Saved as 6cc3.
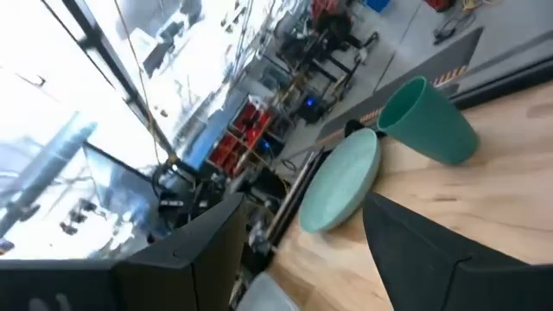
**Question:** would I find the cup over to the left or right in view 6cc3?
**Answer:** Right.

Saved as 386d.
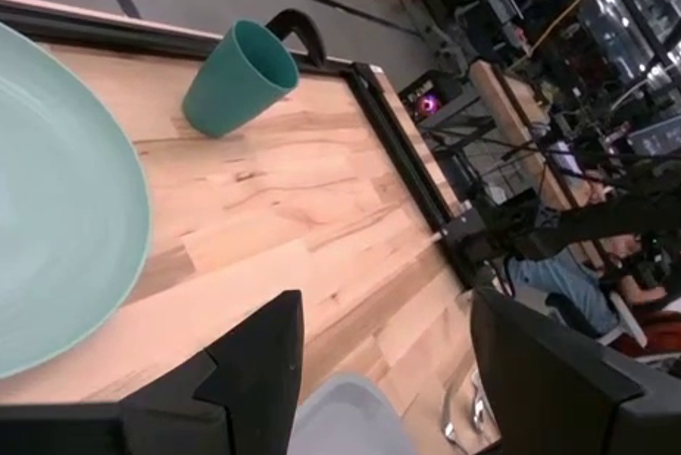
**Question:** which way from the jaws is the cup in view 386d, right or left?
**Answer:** Left.

